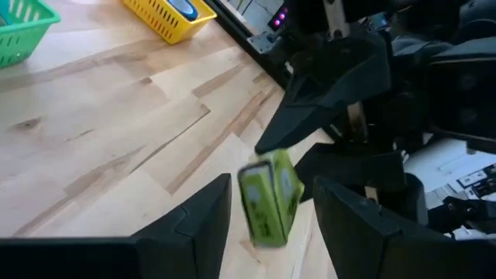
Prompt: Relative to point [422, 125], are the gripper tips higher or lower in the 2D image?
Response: lower

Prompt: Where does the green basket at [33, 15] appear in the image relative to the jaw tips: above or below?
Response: above

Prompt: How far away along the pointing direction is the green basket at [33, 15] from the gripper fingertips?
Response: 179 millimeters

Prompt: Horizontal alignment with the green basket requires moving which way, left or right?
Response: left

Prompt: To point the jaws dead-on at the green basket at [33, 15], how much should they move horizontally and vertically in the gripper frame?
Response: left: 227 millimeters, then up: 90 millimeters

